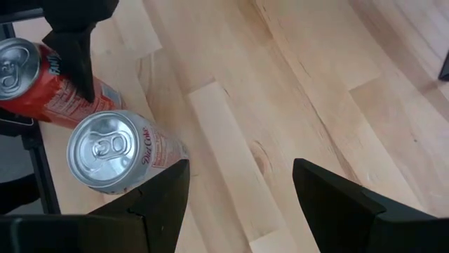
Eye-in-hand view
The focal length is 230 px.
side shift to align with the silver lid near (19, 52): 17.6cm to the left
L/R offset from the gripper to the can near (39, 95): 15.9cm to the left
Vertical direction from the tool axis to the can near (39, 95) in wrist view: up
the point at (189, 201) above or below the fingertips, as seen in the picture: below
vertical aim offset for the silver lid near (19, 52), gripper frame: 4.9cm up
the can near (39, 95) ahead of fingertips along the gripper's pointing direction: 8.4cm
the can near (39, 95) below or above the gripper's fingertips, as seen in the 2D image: above
